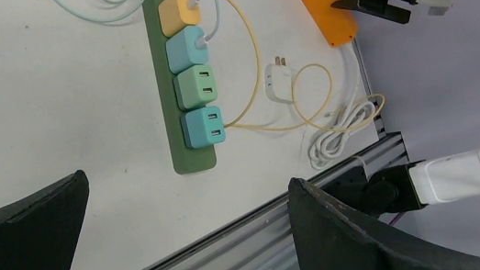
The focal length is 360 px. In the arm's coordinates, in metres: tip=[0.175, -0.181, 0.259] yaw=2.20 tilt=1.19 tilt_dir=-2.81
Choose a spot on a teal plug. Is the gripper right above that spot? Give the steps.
Teal plug: at (204, 129)
Where the gripper would land: (43, 201)
Offset right in the image ≈ 0.136 m
Offset up in the image ≈ 0.079 m
Image right, in the arm's axes = (cos(yaw), sin(yaw)) = (cos(2.20), sin(2.20)) = (-0.589, 0.808)
Image up, in the arm's axes = (-sin(yaw), cos(yaw)) = (-0.808, -0.589)
Move = offset right * image right + offset up * image up = 0.136 * (-0.589, 0.808) + 0.079 * (-0.808, -0.589) = (-0.144, 0.063) m
Target = tip + move = (0.175, -0.181) + (-0.144, 0.063) = (0.031, -0.118) m
Length of the move = sqrt((-0.144)^2 + 0.063^2) = 0.157 m
Lined up (within 0.02 m)? 0.157 >= 0.02, so no
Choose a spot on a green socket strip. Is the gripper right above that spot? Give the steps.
Green socket strip: at (189, 161)
Where the gripper would land: (43, 201)
Offset right in the image ≈ 0.149 m
Offset up in the image ≈ 0.052 m
Image right, in the arm's axes = (cos(yaw), sin(yaw)) = (cos(2.20), sin(2.20)) = (-0.589, 0.808)
Image up, in the arm's axes = (-sin(yaw), cos(yaw)) = (-0.808, -0.589)
Move = offset right * image right + offset up * image up = 0.149 * (-0.589, 0.808) + 0.052 * (-0.808, -0.589) = (-0.130, 0.090) m
Target = tip + move = (0.175, -0.181) + (-0.130, 0.090) = (0.045, -0.091) m
Length of the move = sqrt((-0.130)^2 + 0.090^2) = 0.158 m
Lined up (within 0.02 m)? 0.158 >= 0.02, so no
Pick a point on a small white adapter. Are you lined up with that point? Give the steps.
Small white adapter: at (279, 74)
Where the gripper would land: (43, 201)
Offset right in the image ≈ 0.316 m
Offset up in the image ≈ 0.205 m
Image right, in the arm's axes = (cos(yaw), sin(yaw)) = (cos(2.20), sin(2.20)) = (-0.589, 0.808)
Image up, in the arm's axes = (-sin(yaw), cos(yaw)) = (-0.808, -0.589)
Move = offset right * image right + offset up * image up = 0.316 * (-0.589, 0.808) + 0.205 * (-0.808, -0.589) = (-0.352, 0.135) m
Target = tip + move = (0.175, -0.181) + (-0.352, 0.135) = (-0.177, -0.046) m
Length of the move = sqrt((-0.352)^2 + 0.135^2) = 0.377 m
Lined up (within 0.02 m)? 0.377 >= 0.02, so no
